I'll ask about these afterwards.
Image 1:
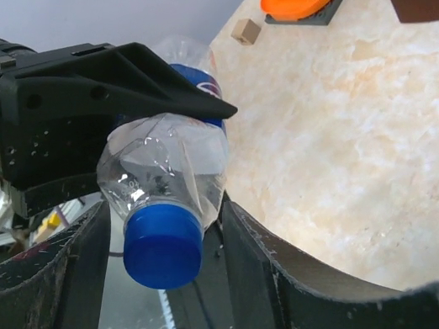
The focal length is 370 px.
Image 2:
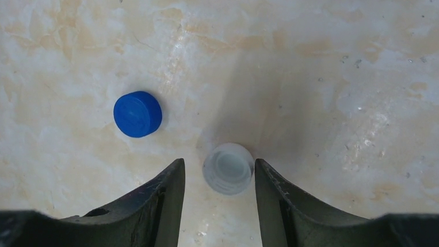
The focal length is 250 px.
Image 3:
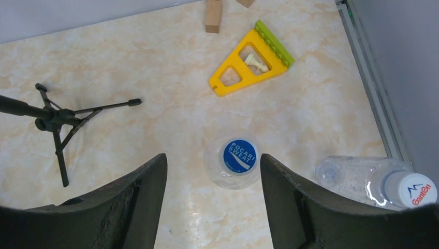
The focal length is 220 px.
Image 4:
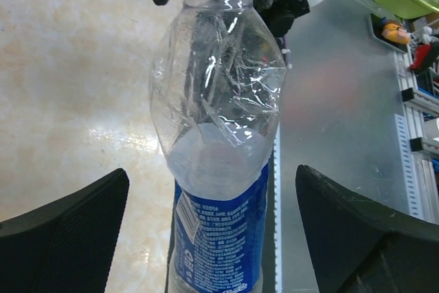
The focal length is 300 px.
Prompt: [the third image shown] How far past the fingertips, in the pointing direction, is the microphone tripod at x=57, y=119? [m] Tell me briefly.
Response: 0.136 m more.

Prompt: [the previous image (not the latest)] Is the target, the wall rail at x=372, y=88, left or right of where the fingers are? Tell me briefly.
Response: The answer is right.

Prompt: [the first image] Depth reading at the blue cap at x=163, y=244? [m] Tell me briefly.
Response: About 0.130 m from the camera.

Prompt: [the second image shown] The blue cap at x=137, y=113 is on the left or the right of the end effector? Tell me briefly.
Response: Confirmed: left.

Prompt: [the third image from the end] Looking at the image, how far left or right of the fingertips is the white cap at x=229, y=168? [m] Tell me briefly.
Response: Estimate: 0.005 m right.

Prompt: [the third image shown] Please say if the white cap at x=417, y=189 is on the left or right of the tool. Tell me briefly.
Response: From what I can see, right.

